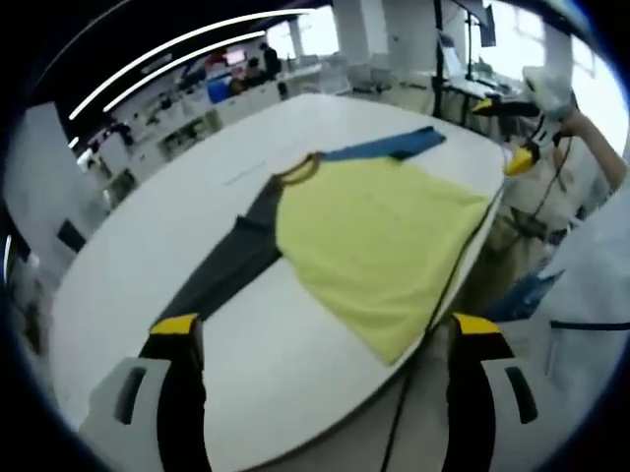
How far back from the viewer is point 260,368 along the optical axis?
230 millimetres

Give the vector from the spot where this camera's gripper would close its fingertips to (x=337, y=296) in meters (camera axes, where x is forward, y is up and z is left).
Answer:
(0.162, -0.043, -0.022)

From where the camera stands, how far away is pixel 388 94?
330.7 centimetres

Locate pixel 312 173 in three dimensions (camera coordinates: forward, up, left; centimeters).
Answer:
(48.6, 13.5, 2.7)

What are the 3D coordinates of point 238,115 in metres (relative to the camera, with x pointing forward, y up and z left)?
(2.006, 1.324, 0.980)

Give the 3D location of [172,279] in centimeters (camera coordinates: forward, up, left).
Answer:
(34.7, -10.4, 31.8)

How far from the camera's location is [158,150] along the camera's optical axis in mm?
1592

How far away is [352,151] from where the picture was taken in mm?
530

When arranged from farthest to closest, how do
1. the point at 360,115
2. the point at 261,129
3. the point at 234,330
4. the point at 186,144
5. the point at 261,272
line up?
the point at 186,144
the point at 261,129
the point at 360,115
the point at 261,272
the point at 234,330

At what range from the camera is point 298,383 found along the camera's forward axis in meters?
0.21

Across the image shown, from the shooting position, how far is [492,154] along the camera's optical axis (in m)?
0.46

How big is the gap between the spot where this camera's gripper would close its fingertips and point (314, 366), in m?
0.16

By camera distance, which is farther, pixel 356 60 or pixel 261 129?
pixel 356 60

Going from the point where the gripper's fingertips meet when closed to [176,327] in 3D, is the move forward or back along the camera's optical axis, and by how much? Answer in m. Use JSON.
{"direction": "back", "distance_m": 0.052}

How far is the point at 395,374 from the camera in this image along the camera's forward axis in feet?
0.67

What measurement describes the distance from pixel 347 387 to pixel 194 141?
445.8 cm

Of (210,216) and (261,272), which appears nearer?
(261,272)

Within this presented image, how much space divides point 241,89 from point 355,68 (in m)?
2.12

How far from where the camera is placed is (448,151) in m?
0.49

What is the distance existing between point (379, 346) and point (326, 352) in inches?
2.69

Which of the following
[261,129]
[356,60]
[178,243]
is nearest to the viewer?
[178,243]

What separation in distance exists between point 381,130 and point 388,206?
37.0cm

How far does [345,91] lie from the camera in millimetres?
2142

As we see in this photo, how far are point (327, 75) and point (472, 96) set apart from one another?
189.2 cm

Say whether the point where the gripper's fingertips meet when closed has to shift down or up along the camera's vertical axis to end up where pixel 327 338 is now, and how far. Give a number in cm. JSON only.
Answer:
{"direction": "down", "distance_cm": 9.2}

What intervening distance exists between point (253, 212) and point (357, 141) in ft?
1.22

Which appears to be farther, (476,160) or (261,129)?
(261,129)
